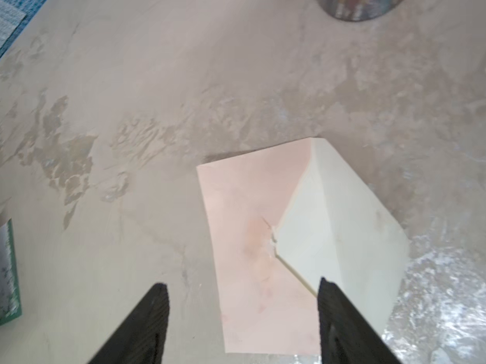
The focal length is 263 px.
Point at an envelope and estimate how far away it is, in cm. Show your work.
Position in the image: (250, 245)
Edge pixels: (213, 261), (405, 232)
Size in pixels = √((405 − 213)² + (261 − 232)²) = 194 px
True size ≈ 16.4 cm
Distance from the camera = focal length × true size ÷ size in pixels = 263 × 16.4 ÷ 194 = 22.2 cm
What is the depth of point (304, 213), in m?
0.225
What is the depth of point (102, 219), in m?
0.316
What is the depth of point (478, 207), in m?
0.181
